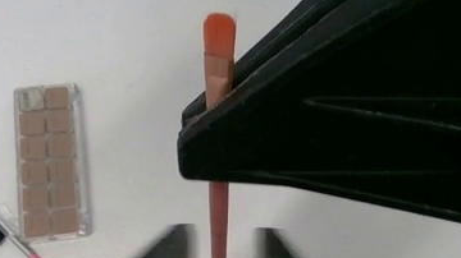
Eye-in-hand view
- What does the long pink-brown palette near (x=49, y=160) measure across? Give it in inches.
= 2.1
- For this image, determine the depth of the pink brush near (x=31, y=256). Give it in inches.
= 14.9
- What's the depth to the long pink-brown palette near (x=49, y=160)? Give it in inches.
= 15.5
